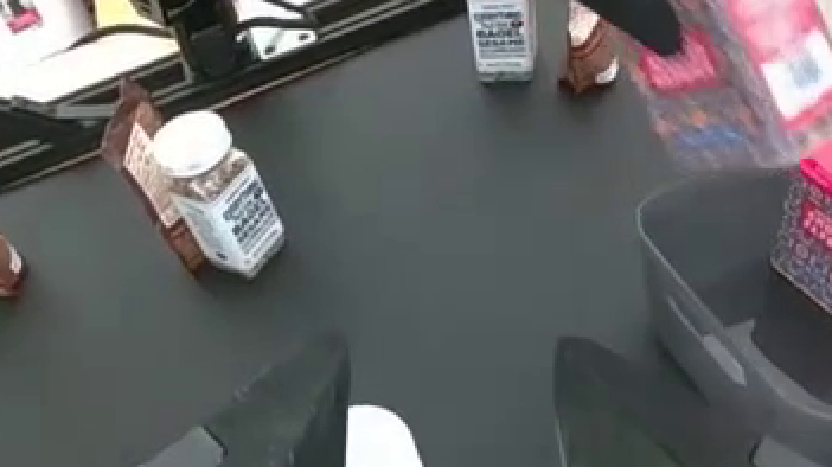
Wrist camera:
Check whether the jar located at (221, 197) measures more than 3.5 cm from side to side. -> yes
